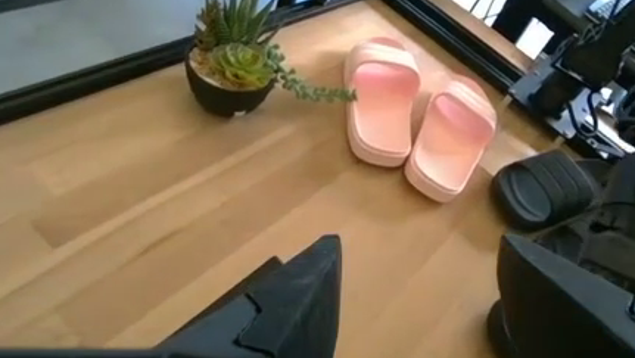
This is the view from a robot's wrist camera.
Which one's further back, the point at (179, 206) or the point at (121, 22)?
point at (121, 22)
I'm trying to tell which is farther from the camera, the point at (379, 240) or the point at (423, 8).
point at (423, 8)
Please report the distance between the lens and the point at (352, 146). Answer in meters. Digits only.
0.589
Quick sanity check: the point at (485, 156) more than 0.4 metres out from the camera? Write 1 for yes and 0 for no.
1
From the camera, how far is the point at (227, 224) (meters)? Digits only.
0.490
